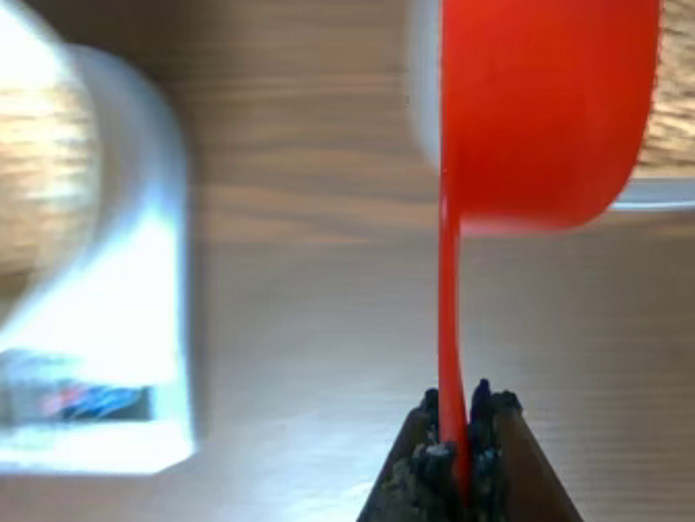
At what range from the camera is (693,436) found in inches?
12.70

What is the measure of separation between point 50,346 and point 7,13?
6.80 inches

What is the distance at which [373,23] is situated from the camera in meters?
0.345

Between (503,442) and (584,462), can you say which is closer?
(503,442)

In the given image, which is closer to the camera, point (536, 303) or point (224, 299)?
point (536, 303)

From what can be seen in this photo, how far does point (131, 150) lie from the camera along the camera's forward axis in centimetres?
33.7

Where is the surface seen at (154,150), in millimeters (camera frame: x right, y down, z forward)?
(-95, -56, 350)

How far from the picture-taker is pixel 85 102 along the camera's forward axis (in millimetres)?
295

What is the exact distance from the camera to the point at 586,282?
0.330m

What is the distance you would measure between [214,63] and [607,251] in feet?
0.752

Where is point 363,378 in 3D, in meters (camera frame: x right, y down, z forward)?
(0.010, 0.061, 0.360)

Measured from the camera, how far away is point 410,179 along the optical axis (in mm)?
347

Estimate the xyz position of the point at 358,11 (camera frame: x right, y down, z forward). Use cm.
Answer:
(0.7, -13.0, 34.6)

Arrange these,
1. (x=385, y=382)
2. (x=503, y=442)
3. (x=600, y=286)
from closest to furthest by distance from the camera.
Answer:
(x=503, y=442)
(x=600, y=286)
(x=385, y=382)

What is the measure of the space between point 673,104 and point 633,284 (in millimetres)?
97

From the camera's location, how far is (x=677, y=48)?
0.268 metres

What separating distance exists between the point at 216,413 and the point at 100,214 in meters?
0.131

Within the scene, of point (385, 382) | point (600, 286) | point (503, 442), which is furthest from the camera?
point (385, 382)

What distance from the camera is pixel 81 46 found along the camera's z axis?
38.1 cm

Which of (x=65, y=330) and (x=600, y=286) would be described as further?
(x=65, y=330)

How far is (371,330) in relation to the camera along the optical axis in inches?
14.06

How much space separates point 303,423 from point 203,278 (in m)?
0.094

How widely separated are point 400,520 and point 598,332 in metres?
0.291
